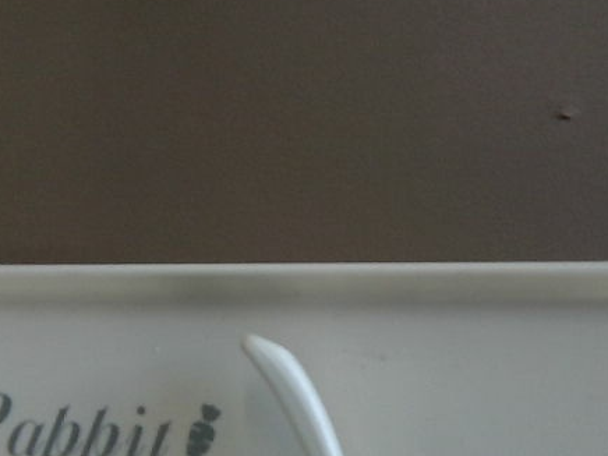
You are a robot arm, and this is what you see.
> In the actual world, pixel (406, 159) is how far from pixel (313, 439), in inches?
3.2 inches
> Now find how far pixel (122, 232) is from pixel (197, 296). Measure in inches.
1.3 inches
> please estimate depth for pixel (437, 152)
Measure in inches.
7.2 inches
